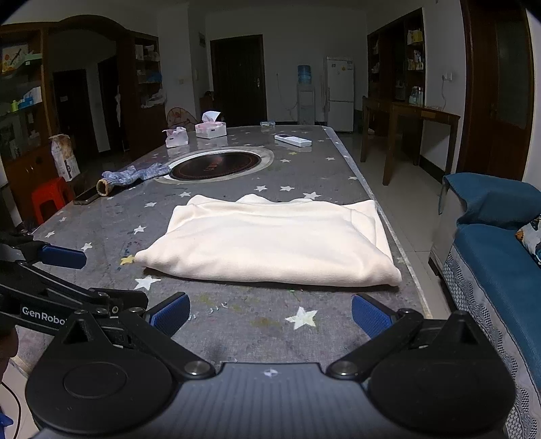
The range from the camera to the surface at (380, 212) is 0.366 m.
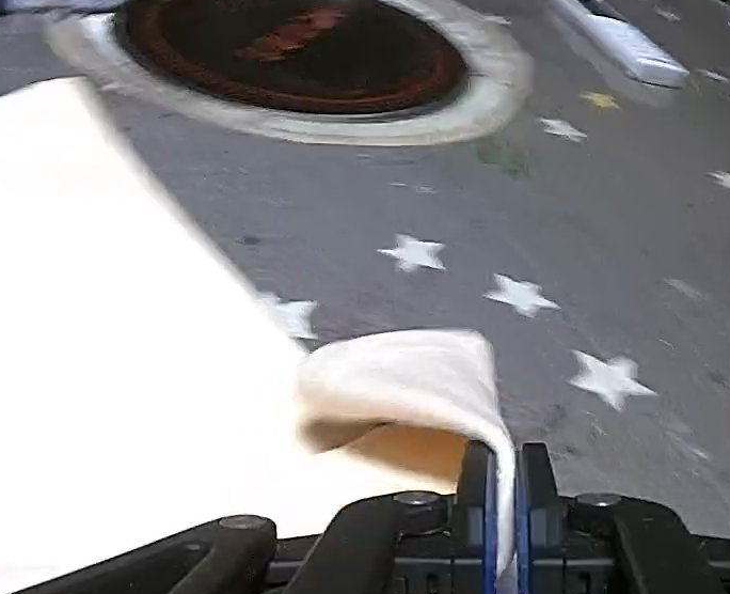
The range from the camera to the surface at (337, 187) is 0.352 m.
